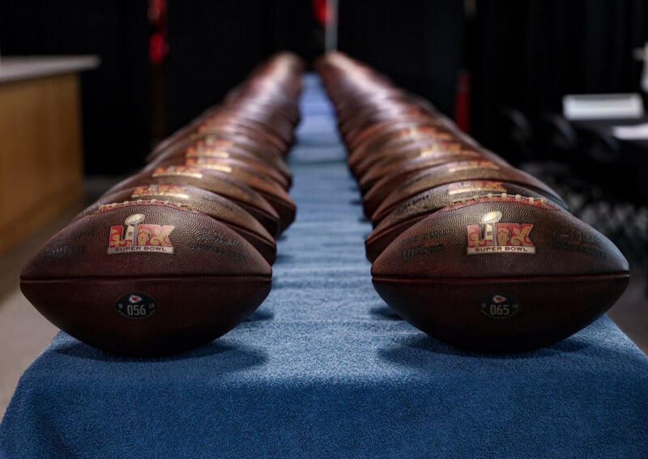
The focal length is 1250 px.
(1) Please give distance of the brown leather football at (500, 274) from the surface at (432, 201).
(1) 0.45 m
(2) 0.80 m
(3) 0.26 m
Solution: 3
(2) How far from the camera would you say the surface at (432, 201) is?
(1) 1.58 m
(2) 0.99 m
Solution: 1
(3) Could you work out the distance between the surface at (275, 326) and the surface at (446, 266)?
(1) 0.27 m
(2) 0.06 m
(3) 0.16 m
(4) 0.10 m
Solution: 1
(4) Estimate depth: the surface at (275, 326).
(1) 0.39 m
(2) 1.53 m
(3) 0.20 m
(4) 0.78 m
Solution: 2
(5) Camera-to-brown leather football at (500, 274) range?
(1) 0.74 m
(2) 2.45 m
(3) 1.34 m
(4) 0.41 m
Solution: 3
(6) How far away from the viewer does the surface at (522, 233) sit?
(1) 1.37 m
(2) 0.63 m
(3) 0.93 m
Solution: 1
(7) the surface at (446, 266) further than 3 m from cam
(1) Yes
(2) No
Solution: 2
